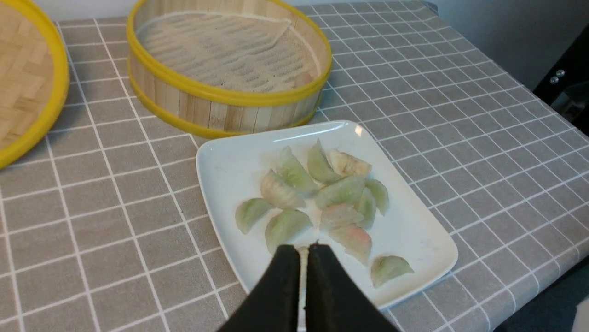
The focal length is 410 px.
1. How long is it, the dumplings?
48 millimetres
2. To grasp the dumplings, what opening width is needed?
29 millimetres
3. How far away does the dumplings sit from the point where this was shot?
405 millimetres
